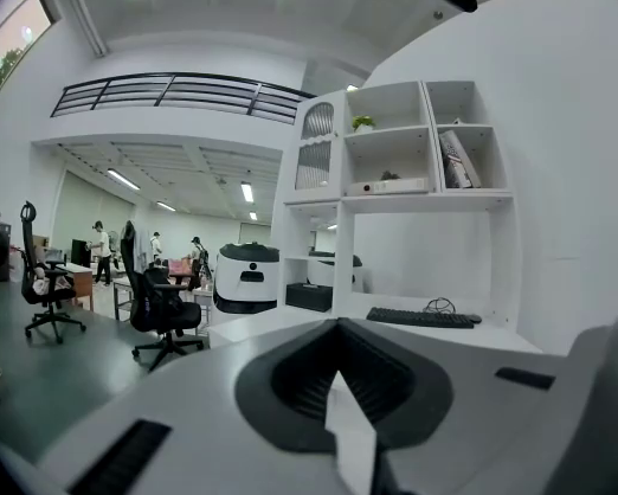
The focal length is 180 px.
(1) what is distance of the keyboard near (418, 319) to the camera
(a) 0.29 m
(b) 0.61 m
(c) 1.28 m
Solution: b
(2) Give the depth of pixel (495, 307) relative to the camera.
(a) 0.95 m
(b) 3.34 m
(c) 0.51 m
(d) 1.78 m
Solution: c
(3) depth from camera for pixel (392, 75)
(a) 1.42 m
(b) 2.56 m
Solution: a
(4) Going by depth from the camera, is pixel (180, 165) the nearer one relative to pixel (258, 246)?
(a) No
(b) Yes
Solution: a
(5) Give the depth of pixel (418, 177) relative to the camera.
(a) 0.77 m
(b) 1.35 m
Solution: a
(6) Which has the lower depth value, pixel (296, 77) or pixel (198, 103)?
(a) pixel (198, 103)
(b) pixel (296, 77)
Solution: a
